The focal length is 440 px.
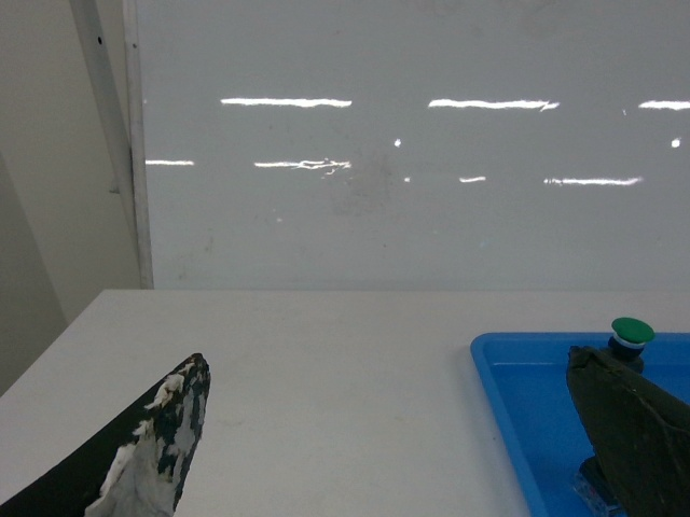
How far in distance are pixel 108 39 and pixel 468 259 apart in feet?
1.990

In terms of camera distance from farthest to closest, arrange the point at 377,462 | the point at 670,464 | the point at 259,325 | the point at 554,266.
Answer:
the point at 554,266
the point at 259,325
the point at 377,462
the point at 670,464

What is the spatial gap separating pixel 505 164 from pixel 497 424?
1.292ft

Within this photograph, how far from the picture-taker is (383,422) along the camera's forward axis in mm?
435

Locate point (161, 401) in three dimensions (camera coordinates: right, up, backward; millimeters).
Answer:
(-36, -24, -80)

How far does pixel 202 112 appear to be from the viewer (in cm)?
61.3

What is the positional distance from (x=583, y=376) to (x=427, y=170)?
571mm

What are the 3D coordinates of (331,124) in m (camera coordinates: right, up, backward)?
(-0.036, 0.211, -0.621)

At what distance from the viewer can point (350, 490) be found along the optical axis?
0.374 meters

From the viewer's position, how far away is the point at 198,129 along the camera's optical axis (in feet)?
2.030

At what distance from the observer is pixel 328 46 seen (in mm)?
598

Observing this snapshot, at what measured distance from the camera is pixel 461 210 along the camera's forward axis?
651 millimetres

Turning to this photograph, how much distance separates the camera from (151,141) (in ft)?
2.032

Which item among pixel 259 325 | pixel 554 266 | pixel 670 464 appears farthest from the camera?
pixel 554 266

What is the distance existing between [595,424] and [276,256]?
59.6 centimetres

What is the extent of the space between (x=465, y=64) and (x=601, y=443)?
24.32 inches

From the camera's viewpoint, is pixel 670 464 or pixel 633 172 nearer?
pixel 670 464

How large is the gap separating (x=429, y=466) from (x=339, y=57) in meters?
0.526

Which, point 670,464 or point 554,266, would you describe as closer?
point 670,464

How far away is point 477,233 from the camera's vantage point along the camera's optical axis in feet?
2.160

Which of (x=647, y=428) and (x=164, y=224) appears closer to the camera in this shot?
(x=647, y=428)

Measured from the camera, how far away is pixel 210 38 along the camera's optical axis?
59.2cm

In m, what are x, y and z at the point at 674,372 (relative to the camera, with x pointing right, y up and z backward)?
(0.363, -0.115, -0.496)
